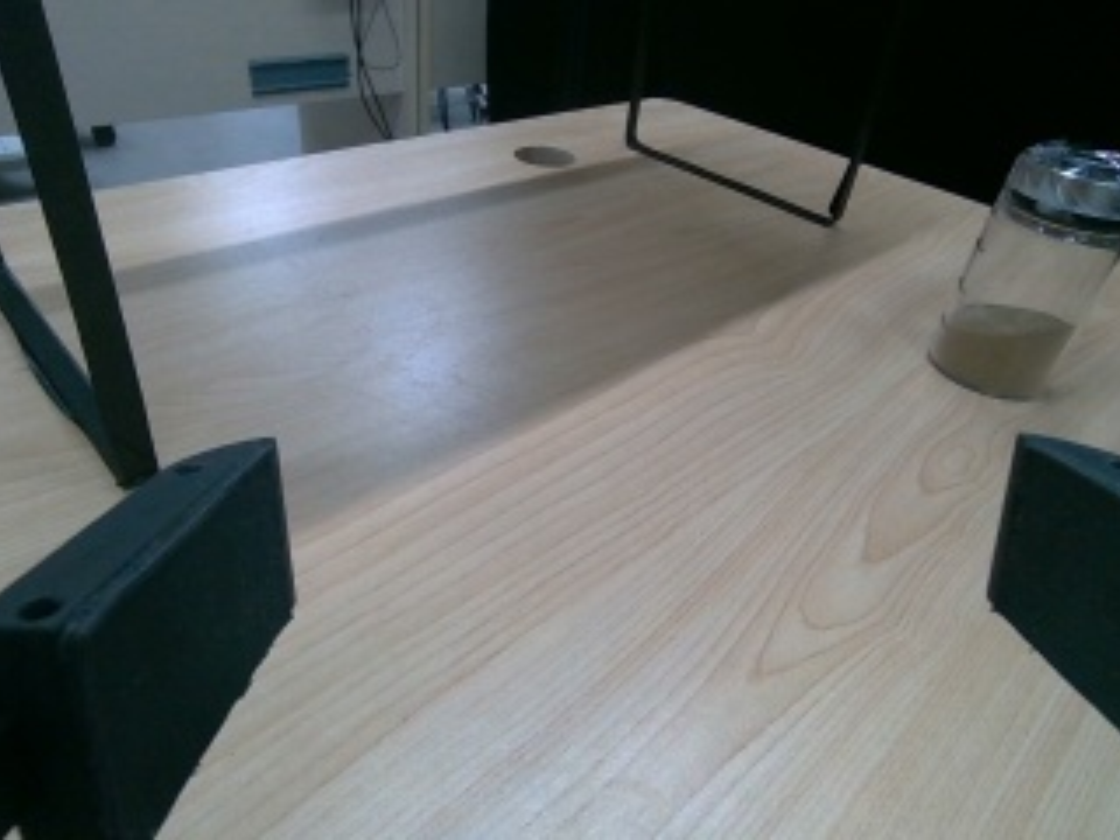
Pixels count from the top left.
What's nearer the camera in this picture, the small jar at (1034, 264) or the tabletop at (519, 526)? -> the tabletop
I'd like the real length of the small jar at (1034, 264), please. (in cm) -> around 13.8 centimeters
